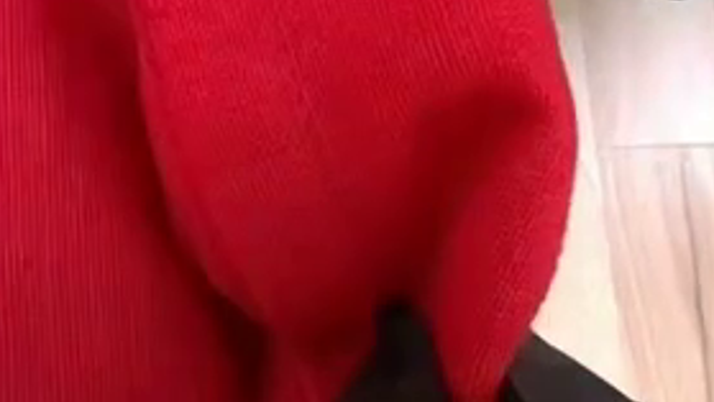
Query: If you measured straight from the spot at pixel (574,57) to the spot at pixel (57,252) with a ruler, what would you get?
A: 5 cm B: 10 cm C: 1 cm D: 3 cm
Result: B
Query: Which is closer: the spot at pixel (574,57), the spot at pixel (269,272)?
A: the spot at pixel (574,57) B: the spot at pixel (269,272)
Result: B
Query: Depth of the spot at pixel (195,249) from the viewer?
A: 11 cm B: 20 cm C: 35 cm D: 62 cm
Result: A
